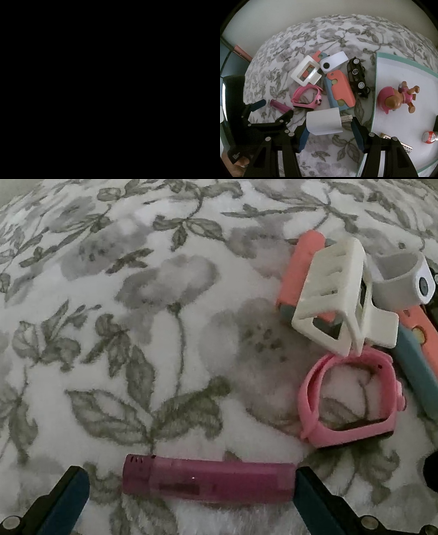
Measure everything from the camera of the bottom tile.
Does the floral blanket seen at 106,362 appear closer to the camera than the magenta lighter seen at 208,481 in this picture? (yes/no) No
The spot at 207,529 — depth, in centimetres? Around 10.2cm
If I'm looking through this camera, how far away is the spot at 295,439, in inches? Around 4.7in
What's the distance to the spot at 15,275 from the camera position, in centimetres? Around 19.1cm
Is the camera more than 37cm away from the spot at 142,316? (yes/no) No
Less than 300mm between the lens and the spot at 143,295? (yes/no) Yes
